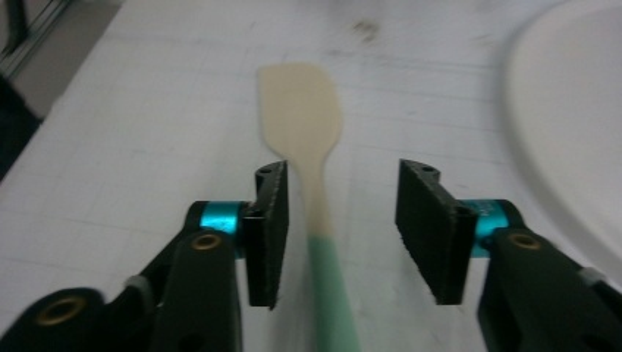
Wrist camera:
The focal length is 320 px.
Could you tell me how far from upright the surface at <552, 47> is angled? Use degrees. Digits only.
89
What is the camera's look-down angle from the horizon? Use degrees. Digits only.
61
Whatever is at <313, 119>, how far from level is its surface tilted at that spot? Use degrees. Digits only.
0
